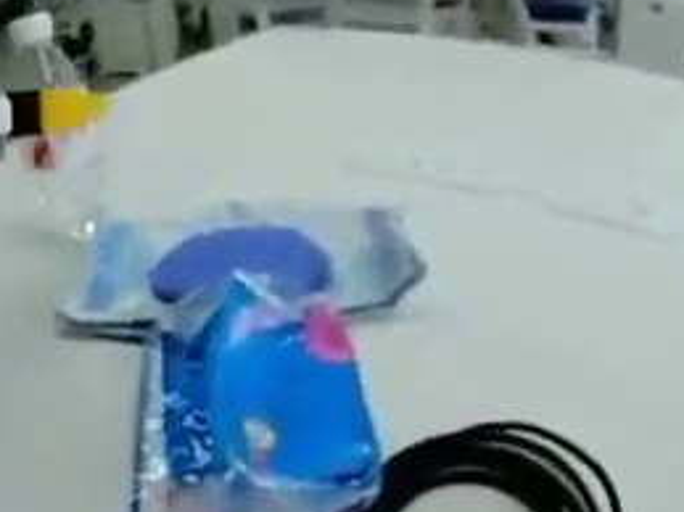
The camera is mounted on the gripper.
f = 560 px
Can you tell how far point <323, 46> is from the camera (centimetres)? The distance between the lens and point <323, 46> is 90.8 cm.
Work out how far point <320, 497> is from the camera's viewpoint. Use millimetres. The distance from the camera to point <320, 497> is 182 mm.
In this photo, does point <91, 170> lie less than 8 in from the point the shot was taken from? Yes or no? no
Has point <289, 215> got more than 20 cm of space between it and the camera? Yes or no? yes
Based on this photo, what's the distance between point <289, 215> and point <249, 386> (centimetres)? The real-world distance between point <289, 215> and point <249, 386> is approximately 16.2 cm.
